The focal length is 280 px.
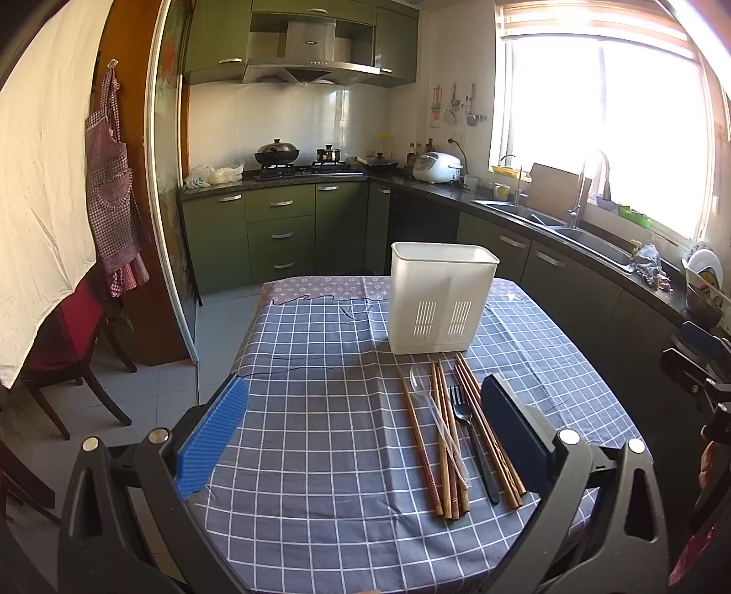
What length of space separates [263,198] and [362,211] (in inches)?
27.93

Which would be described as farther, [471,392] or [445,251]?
[445,251]

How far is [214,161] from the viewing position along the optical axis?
174.5 centimetres

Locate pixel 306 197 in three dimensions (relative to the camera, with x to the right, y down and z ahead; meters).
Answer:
(-0.371, -0.670, 1.731)

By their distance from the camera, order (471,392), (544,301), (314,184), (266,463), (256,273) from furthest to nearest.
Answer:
(256,273) > (314,184) > (544,301) > (471,392) > (266,463)

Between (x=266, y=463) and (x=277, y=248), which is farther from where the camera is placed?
(x=277, y=248)

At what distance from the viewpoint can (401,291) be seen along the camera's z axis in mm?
360

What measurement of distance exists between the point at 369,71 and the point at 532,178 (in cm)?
130.5

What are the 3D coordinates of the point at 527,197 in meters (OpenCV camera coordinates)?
(0.914, -0.567, 1.298)

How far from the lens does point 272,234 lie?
1.755 metres

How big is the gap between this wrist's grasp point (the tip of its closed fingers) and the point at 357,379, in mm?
253

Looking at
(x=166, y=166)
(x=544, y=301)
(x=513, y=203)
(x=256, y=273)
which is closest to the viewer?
(x=544, y=301)

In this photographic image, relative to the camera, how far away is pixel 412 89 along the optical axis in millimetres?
1842

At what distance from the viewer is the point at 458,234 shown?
1.256 meters

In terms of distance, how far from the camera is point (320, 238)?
6.360 feet

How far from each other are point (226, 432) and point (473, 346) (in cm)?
42.4

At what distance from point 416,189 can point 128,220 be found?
4.684 feet

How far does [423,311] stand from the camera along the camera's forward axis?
1.228ft

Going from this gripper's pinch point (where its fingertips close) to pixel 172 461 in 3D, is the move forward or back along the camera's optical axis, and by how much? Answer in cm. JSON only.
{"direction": "back", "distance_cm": 7.3}

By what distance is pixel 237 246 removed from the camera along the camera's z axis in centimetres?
168.2

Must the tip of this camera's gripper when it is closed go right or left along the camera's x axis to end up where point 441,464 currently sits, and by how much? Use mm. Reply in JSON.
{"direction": "right", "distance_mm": 84}

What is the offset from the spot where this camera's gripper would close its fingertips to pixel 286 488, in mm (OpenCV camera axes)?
(-77, 156, 99)

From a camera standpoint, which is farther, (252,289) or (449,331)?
(252,289)

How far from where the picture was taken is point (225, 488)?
8.51 inches

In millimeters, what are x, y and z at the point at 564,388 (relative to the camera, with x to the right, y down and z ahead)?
(318, 141, 345)

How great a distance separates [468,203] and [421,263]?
1009mm

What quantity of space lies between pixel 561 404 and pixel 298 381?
1.266 ft
